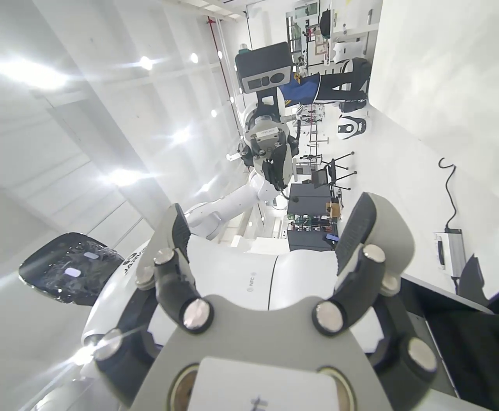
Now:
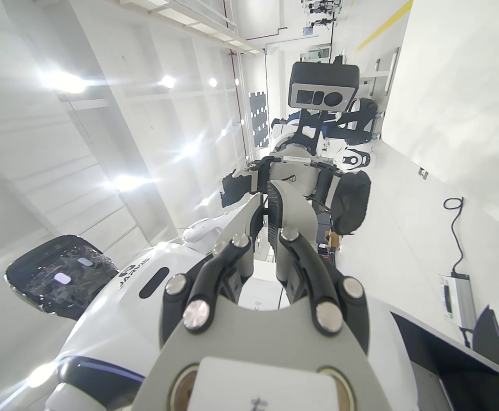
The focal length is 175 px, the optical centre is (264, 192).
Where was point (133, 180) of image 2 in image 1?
[129, 173]
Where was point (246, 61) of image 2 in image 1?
[227, 29]
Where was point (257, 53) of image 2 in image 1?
[238, 18]
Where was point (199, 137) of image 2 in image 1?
[189, 121]
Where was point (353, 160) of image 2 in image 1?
[348, 128]
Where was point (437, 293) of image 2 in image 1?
[431, 248]
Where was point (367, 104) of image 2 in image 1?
[360, 64]
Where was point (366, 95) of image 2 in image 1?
[359, 54]
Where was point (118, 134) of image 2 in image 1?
[104, 127]
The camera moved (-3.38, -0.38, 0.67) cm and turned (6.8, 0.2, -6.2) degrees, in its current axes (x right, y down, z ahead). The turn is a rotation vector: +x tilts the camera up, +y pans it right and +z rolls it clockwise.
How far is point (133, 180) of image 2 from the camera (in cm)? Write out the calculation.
In image 1: (129, 173)
Lens distortion: small
Corrected for the turn = (129, 173) rotated by (-6.8, -0.2, 6.2) degrees = (131, 179)
Parallax in x = 131 - 133 = -2 px, too small to triangulate
Depth ≈ 359.1 cm
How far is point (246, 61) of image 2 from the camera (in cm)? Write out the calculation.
In image 1: (227, 29)
Lens distortion: small
Corrected for the turn = (227, 29) rotated by (-6.8, -0.2, 6.2) degrees = (245, 61)
Parallax in x = 245 - 246 = -1 px, too small to triangulate
Depth ≈ 605.7 cm
